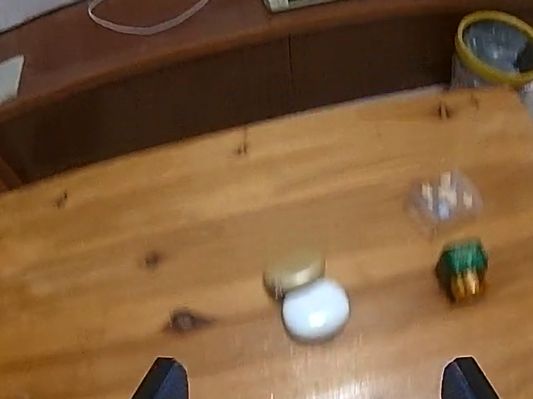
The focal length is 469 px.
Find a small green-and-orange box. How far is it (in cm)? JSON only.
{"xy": [460, 268], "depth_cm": 36.7}
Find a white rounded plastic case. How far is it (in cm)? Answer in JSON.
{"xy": [315, 314], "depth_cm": 36.4}
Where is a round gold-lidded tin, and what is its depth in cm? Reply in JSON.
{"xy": [293, 272], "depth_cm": 37.0}
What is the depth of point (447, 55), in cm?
123.6
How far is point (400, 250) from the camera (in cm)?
41.4
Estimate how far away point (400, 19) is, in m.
1.07
